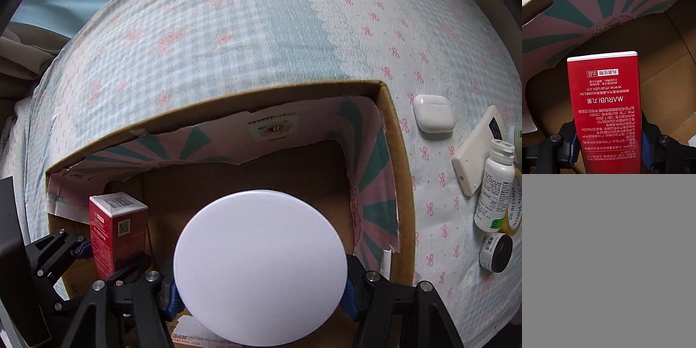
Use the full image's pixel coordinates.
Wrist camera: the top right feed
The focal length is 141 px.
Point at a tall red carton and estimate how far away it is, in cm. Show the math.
Pixel: (605, 110)
Edges: (574, 123), (641, 118)
Span in pixels = √((641 - 574)² + (123 - 118)²) = 67 px
Physical span ≈ 4.0 cm
Depth = focal length · physical span / span in pixels = 141 · 4.0 / 67 = 8.4 cm
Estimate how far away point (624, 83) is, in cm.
7.8
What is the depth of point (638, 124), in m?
0.08
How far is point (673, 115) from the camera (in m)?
0.16
